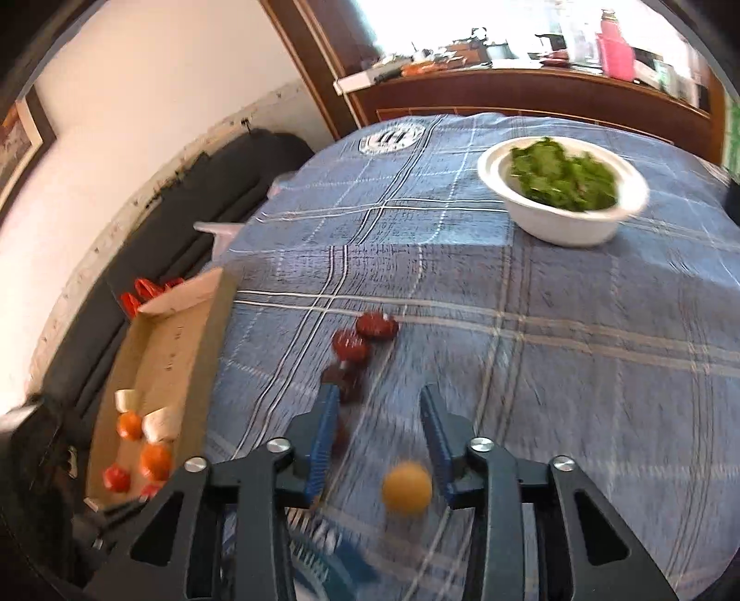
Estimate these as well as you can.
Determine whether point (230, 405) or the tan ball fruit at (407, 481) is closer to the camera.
tan ball fruit at (407, 481)
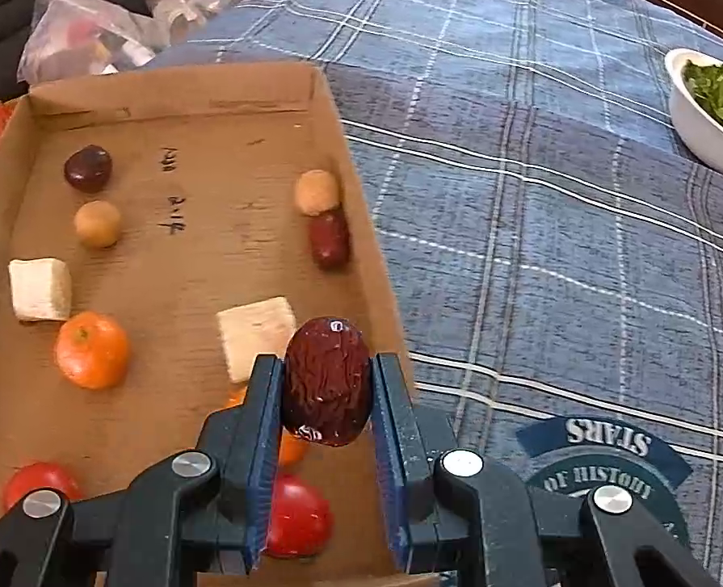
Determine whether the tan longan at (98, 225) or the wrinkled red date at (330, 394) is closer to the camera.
wrinkled red date
